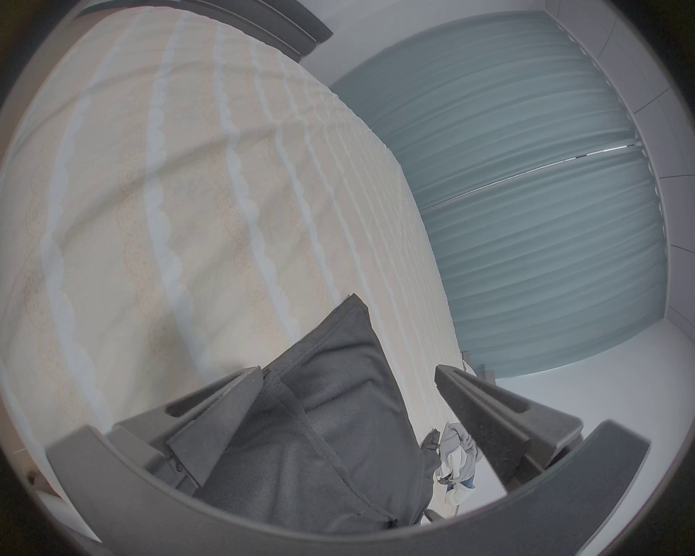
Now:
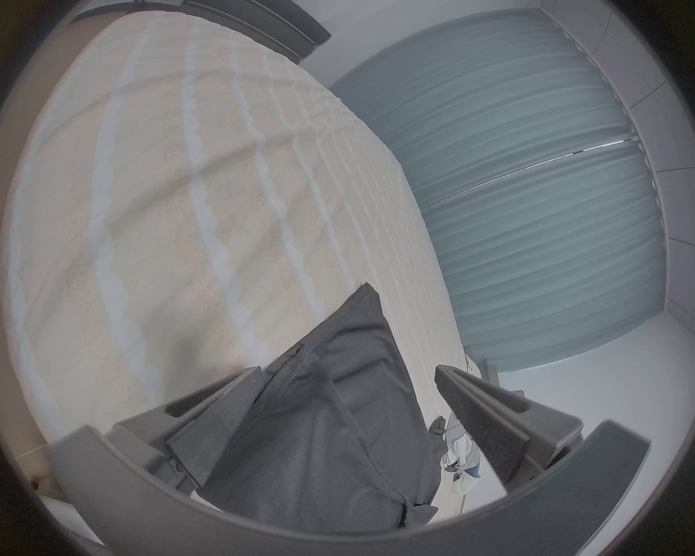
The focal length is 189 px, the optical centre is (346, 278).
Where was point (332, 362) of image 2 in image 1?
[307, 389]
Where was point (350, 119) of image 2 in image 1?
[347, 116]
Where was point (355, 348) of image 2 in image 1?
[336, 370]
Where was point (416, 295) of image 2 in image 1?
[412, 303]
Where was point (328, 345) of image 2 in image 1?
[303, 369]
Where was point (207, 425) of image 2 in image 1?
on the gripper
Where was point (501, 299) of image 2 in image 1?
[501, 305]
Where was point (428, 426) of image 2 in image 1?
[420, 442]
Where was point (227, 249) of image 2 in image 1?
[181, 261]
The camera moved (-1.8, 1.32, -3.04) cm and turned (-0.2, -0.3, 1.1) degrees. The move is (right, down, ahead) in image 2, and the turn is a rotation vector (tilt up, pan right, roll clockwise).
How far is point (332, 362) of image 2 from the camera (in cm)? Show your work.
Match in image 1: (307, 389)
Lens distortion: too large to triangulate
Depth ~ 18.5 cm
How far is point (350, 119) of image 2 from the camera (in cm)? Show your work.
Match in image 1: (347, 116)
Lens distortion: too large to triangulate
Depth ~ 53.3 cm
